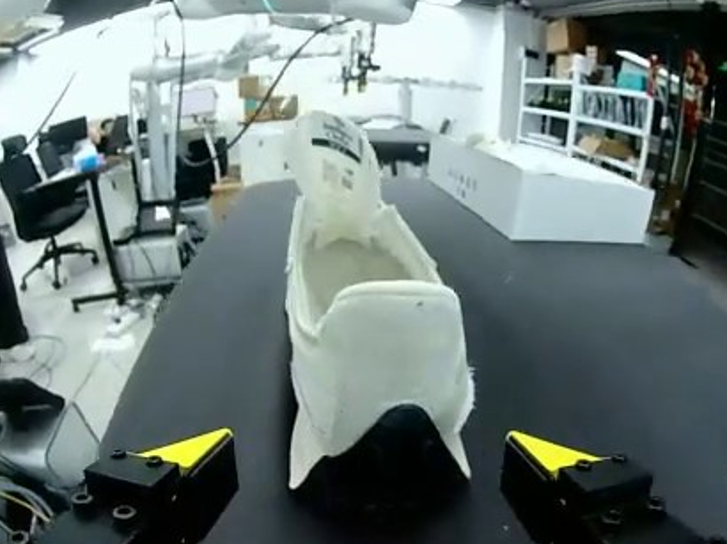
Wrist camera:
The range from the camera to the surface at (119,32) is 3.39 m.
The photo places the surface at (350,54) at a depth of 1.56 m.
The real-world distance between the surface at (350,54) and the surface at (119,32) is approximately 4.22 m.
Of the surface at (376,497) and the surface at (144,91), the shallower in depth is the surface at (376,497).
